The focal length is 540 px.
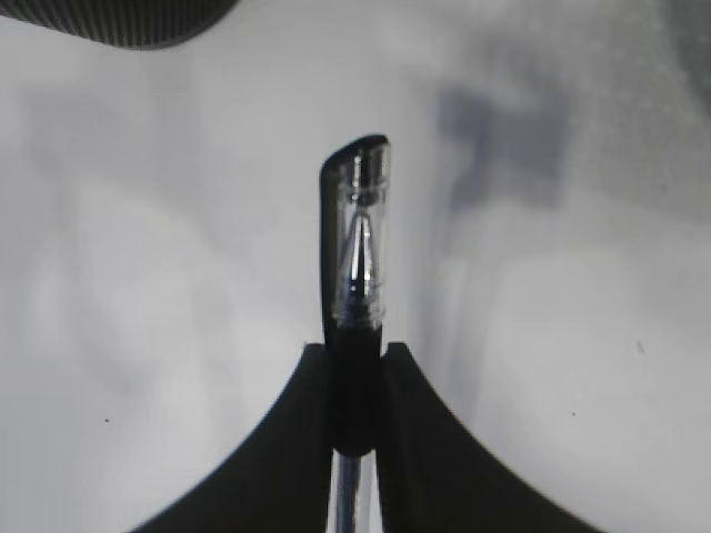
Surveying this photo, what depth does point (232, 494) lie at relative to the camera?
2.63 inches

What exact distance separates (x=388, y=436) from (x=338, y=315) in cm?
2.6

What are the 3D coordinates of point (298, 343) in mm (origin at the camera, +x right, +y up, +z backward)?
(-19, -31, -174)

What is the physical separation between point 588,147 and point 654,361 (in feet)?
0.21

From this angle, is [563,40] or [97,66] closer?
[563,40]

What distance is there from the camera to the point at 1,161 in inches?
6.90

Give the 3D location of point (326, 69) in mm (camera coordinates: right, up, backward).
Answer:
(-9, 49, -153)

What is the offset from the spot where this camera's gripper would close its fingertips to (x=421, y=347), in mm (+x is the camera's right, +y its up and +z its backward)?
(21, -6, -46)

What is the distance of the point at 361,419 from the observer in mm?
115

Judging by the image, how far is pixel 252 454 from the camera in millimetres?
77

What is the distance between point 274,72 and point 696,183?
4.65 inches

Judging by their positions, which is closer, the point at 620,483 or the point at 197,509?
the point at 197,509

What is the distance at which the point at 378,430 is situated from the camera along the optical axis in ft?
0.34

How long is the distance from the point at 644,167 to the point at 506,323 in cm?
5.7

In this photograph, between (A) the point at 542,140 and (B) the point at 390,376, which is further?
(A) the point at 542,140

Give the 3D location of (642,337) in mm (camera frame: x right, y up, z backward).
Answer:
(81, -26, -157)

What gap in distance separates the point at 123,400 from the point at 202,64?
115 mm

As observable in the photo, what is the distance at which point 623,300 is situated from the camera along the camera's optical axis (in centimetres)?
15.6

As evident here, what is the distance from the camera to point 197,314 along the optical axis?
0.579 ft

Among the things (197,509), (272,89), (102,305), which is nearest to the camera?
(197,509)

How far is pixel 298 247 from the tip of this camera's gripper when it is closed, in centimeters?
5.4

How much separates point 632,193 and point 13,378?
20.9 centimetres

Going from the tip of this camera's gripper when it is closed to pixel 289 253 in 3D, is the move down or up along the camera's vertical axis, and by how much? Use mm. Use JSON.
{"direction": "up", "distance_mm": 23}

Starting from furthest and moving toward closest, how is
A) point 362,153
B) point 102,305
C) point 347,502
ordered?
1. point 102,305
2. point 347,502
3. point 362,153

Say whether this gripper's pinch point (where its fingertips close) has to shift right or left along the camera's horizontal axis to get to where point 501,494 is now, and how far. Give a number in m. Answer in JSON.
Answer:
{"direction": "right", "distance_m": 0.018}

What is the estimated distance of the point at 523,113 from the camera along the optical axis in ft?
0.49

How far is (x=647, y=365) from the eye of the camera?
159mm
